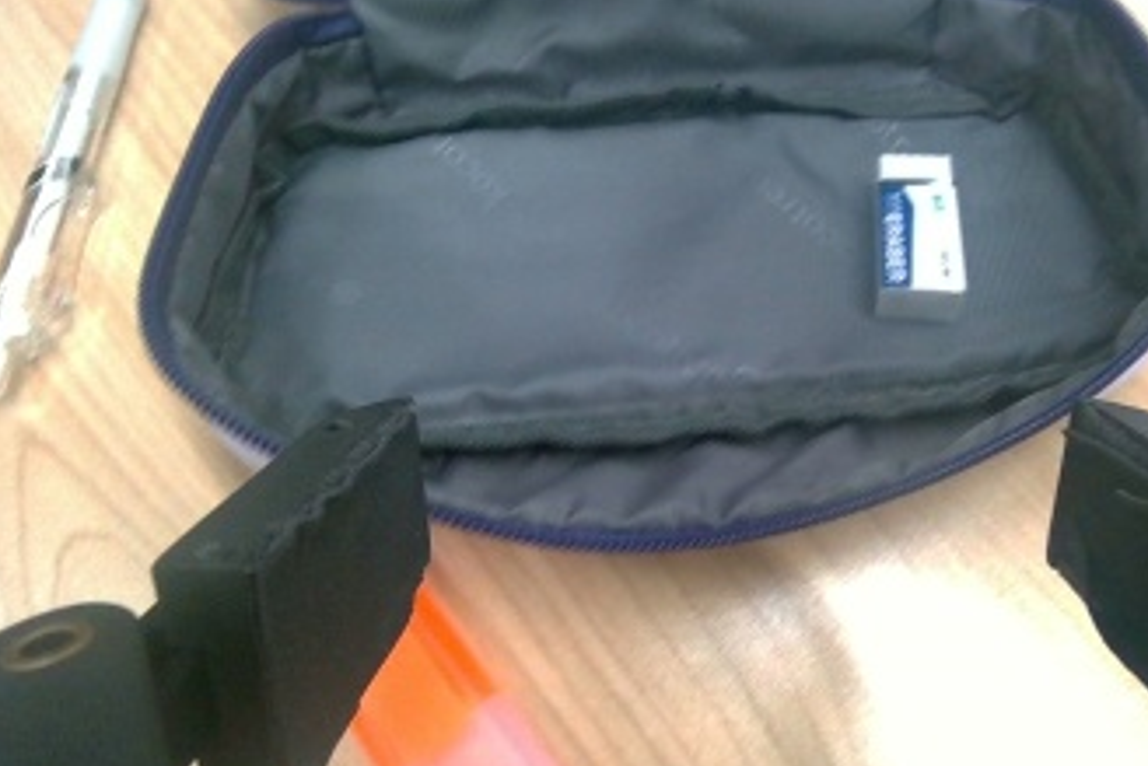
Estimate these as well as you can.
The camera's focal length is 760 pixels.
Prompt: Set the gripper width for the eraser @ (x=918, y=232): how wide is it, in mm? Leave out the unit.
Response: 19

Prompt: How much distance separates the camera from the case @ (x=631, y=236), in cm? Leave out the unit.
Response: 18.5

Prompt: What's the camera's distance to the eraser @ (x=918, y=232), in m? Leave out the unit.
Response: 0.173

